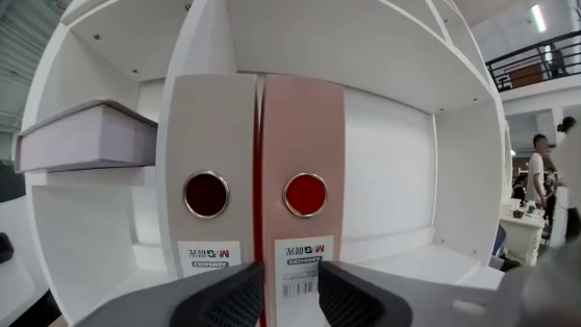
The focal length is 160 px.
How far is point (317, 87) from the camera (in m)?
0.107
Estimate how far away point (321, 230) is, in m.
0.114
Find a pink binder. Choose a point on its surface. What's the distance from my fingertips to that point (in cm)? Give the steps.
Where the fingertips would meet: at (302, 258), depth ≈ 11.0 cm
Pink binder: at (304, 110), depth ≈ 10.7 cm
Ahead = object depth - fingertip depth = 10.7 - 11.0 = -0.3 cm
Right of the fingertips ≈ 0.2 cm
Down from the fingertips ≈ -10.8 cm
Distance = √(ahead² + right² + down²) = √((-0.3)² + 0.2² + (-10.8)²) = 10.8 cm
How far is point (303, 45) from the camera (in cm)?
23.9
